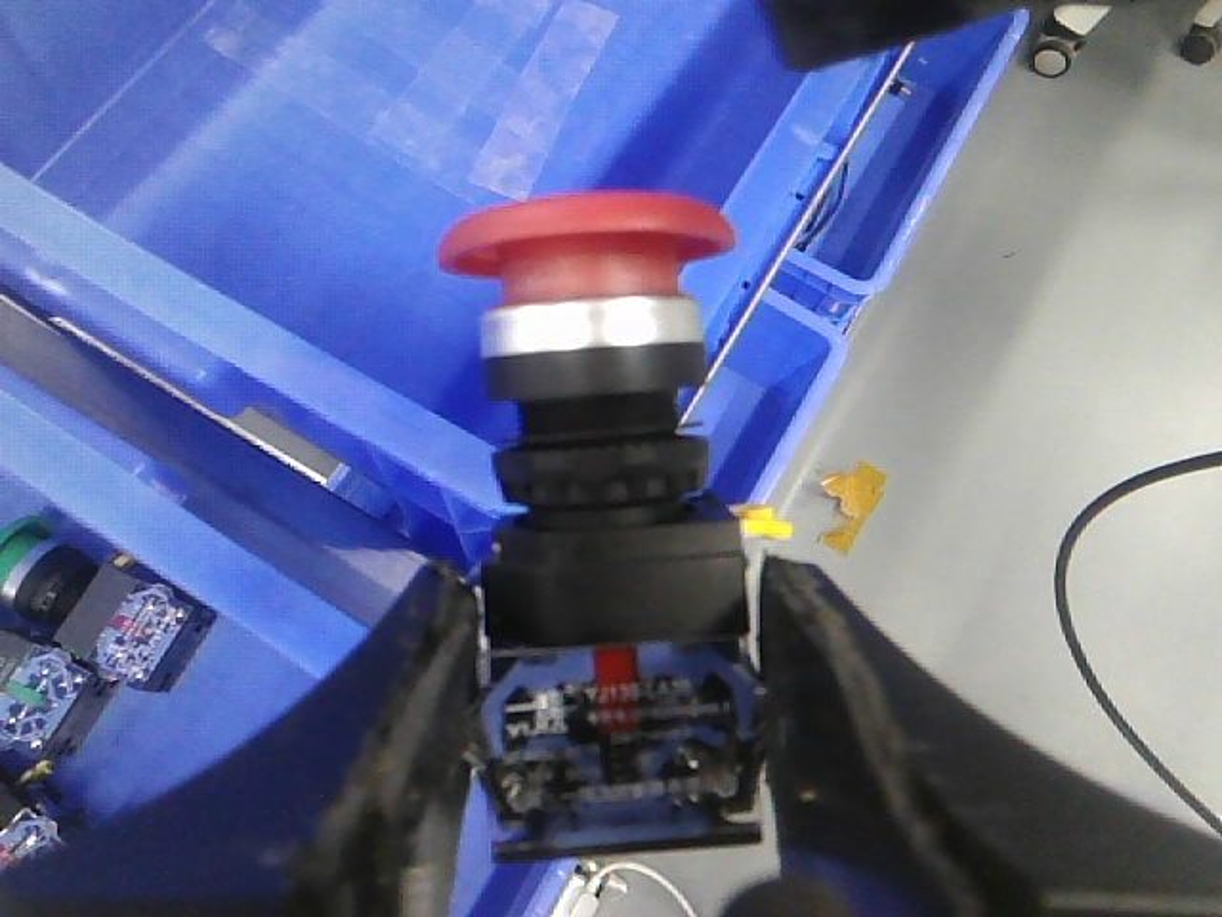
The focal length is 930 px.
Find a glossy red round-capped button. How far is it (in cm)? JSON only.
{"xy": [596, 243], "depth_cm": 11.4}
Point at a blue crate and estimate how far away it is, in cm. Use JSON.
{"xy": [235, 176], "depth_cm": 44.4}
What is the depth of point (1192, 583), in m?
1.194
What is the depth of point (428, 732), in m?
0.095
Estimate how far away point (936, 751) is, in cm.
7.8
